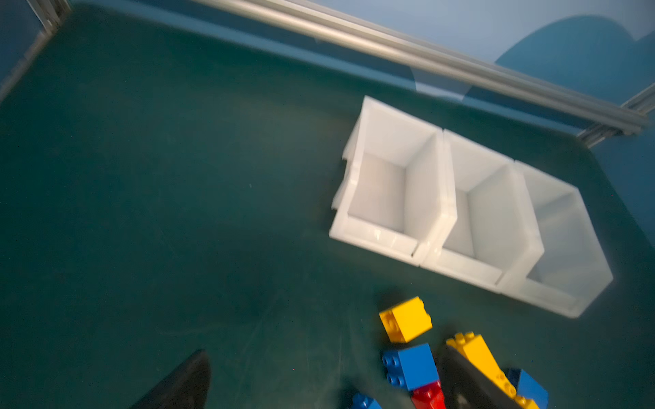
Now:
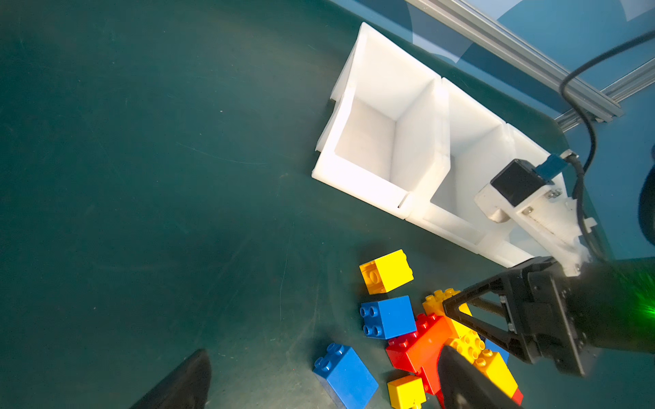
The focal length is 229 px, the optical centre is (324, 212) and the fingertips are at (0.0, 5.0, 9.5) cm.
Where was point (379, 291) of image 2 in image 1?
[399, 340]
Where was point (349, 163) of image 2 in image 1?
[363, 221]
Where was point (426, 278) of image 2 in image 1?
[446, 322]
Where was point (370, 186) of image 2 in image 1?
[384, 239]
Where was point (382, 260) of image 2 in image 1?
[400, 310]
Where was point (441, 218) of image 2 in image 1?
[455, 262]
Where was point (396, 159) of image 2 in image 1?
[407, 206]
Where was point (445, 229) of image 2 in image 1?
[461, 272]
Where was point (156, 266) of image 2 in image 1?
[203, 328]
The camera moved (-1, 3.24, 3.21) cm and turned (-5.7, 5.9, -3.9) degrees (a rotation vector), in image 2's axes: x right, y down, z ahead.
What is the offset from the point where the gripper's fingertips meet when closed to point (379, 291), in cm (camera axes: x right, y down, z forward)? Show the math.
In image 1: (399, 340)
Lens distortion: small, but non-square pixels can throw off triangulation
Depth ≈ 23.3 cm
Right of the camera ≈ 5.6 cm
Down from the camera ≈ 7.5 cm
Offset = (right, down, depth) − fingertips = (5.6, 7.5, 23.3) − (0.0, 5.0, 9.5) = (5.6, 2.5, 13.8) cm
Between the fingers? no
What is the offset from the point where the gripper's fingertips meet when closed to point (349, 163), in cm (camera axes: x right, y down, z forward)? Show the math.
In image 1: (363, 221)
Lens distortion: small, but non-square pixels can throw off triangulation
Depth ≈ 23.5 cm
Right of the camera ≈ 2.6 cm
Down from the camera ≈ -4.7 cm
Offset = (right, down, depth) − fingertips = (2.6, -4.7, 23.5) − (0.0, 5.0, 9.5) = (2.6, -9.7, 14.0) cm
Between the fingers? no
